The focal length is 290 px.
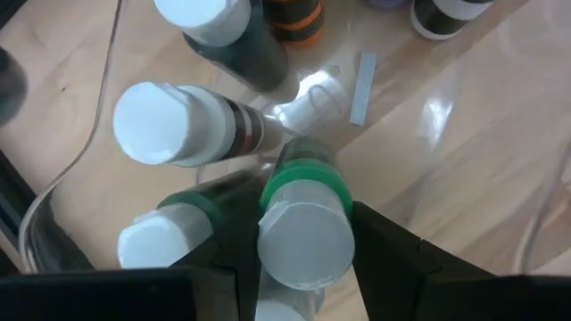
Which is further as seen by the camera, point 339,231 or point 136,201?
point 136,201

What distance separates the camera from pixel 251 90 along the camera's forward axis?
19.0 cm

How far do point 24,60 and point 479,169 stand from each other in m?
0.325

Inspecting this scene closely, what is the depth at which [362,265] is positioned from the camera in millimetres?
89

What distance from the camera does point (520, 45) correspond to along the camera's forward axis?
16.7cm

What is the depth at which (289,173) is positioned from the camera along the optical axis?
0.321ft

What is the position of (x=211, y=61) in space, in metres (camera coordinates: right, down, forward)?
(-0.031, -0.042, 0.119)

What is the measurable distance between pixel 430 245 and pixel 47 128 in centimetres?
26.3

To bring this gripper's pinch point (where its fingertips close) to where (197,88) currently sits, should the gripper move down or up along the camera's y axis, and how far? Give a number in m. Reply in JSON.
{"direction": "up", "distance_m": 0.047}

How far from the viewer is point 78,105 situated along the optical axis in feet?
0.687

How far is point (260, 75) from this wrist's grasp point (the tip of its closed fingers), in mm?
77

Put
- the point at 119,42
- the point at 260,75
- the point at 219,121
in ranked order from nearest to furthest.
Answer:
the point at 219,121
the point at 260,75
the point at 119,42

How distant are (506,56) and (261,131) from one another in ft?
0.494

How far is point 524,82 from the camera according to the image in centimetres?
16.8

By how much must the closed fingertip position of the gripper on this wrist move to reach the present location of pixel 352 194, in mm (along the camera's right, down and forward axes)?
(32, 1, 78)

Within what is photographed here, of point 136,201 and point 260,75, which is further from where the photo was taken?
point 136,201

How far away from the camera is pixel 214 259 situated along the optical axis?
0.062m

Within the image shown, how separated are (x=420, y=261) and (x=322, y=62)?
0.147m

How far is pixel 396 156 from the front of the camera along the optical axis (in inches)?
7.15

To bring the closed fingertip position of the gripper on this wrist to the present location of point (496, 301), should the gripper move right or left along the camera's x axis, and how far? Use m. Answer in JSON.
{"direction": "right", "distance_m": 0.020}

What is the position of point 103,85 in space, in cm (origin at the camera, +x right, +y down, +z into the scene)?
(-13.1, -5.6, 20.5)

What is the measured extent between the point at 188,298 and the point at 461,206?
7.40 inches

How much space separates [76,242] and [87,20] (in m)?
0.164

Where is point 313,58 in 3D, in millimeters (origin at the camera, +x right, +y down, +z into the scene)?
(17, -67, 183)

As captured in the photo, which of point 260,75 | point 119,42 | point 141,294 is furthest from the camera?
point 119,42

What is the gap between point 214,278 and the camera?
0.046 meters

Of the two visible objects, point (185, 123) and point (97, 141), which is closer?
point (185, 123)
